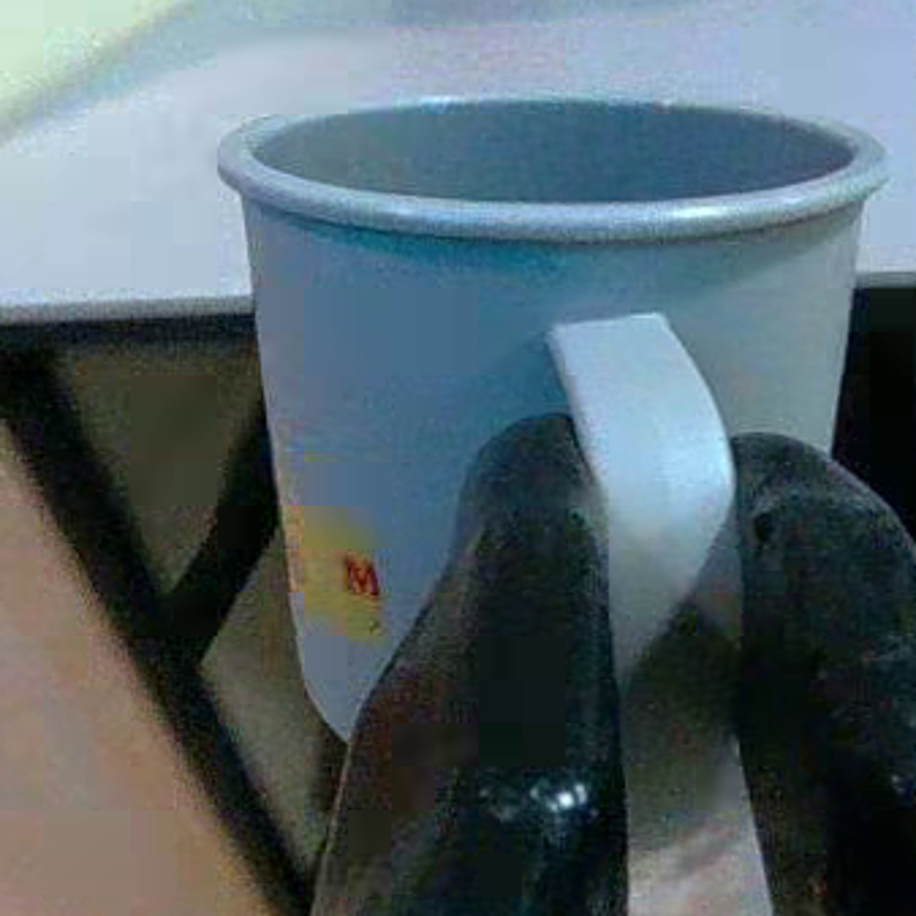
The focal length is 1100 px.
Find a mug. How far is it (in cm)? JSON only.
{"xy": [477, 267], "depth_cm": 10.0}
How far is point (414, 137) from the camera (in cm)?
15.3
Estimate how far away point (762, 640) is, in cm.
7.4
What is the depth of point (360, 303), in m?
0.109
